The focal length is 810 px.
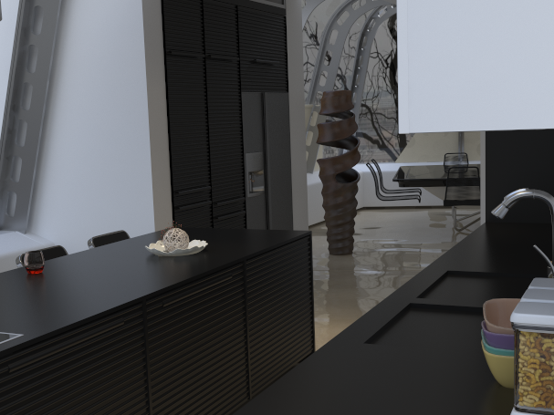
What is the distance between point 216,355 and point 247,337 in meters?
0.33

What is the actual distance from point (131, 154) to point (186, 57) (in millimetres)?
940

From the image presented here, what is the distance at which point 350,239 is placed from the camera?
912cm

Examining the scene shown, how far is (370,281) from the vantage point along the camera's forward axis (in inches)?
300

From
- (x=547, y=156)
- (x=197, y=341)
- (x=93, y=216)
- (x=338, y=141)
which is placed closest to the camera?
(x=197, y=341)

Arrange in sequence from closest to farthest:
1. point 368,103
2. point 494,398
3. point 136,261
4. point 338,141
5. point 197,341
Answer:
point 494,398 < point 197,341 < point 136,261 < point 338,141 < point 368,103

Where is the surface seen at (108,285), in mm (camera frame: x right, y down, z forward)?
(-743, 345, 3521)

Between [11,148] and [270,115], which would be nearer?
[11,148]

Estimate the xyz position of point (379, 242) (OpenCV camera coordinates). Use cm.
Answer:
(124, 43, 995)

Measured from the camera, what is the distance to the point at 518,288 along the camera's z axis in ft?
10.8

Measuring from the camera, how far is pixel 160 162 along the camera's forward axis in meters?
6.08

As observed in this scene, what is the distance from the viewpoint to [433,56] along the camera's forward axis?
1430mm

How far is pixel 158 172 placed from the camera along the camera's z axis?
6.06 m

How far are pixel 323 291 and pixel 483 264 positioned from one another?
359cm

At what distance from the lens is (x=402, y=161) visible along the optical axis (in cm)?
1365

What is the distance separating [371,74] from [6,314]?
10798 mm

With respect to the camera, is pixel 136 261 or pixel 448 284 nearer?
pixel 448 284

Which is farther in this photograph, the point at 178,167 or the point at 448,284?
the point at 178,167

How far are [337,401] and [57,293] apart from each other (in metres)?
1.77

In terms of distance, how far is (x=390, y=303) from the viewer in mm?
3026

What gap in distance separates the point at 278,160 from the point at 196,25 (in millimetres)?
1863

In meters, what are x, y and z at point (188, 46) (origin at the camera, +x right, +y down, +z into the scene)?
(-0.70, -1.28, 6.42)

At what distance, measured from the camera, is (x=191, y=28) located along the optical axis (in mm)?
6469
